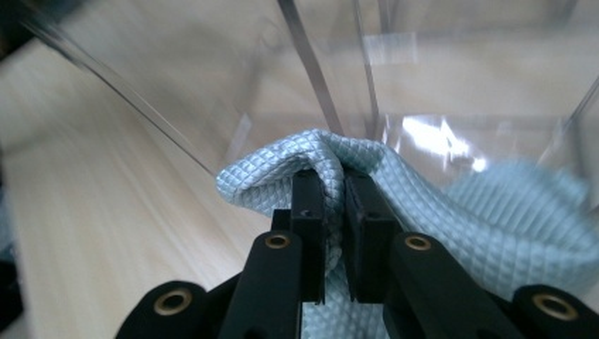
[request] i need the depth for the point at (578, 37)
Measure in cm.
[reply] 14.6 cm.
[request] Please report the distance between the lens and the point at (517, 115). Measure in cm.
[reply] 13.5 cm.
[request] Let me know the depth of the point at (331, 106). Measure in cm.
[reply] 17.1 cm.
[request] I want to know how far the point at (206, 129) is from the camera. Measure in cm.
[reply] 19.2 cm.
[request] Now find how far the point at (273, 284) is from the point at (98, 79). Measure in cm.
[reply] 29.1 cm.
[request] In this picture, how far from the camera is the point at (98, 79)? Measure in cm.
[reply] 26.8 cm.
